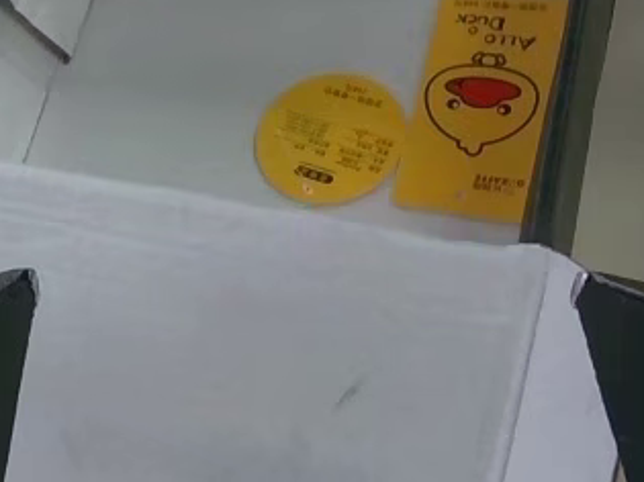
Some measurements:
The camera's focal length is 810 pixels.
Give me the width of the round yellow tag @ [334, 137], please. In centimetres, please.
Roughly 4.5 centimeters
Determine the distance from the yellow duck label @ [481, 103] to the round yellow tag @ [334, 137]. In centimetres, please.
Roughly 4.4 centimeters
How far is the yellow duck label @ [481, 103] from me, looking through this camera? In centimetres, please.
Roughly 23.4 centimeters
